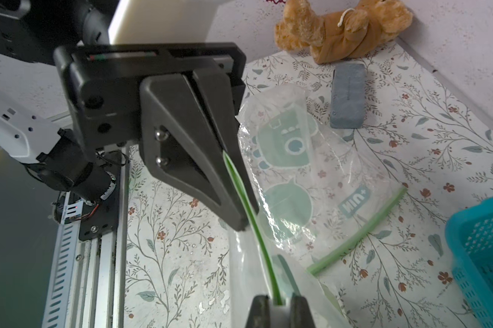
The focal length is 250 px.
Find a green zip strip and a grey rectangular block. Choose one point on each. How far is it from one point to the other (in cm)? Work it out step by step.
Green zip strip: at (332, 258), depth: about 39.7 cm
Grey rectangular block: at (349, 73), depth: about 56.9 cm
Offset in the image plane: about 34.0 cm
Depth offset = 56.9 - 39.7 = 17.2 cm
Total distance = sqrt(offset in the image plane^2 + depth offset^2) = sqrt(34.0^2 + 17.2^2) = 38.1 cm
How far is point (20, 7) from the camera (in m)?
0.157
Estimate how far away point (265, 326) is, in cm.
7.7
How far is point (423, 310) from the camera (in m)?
0.344
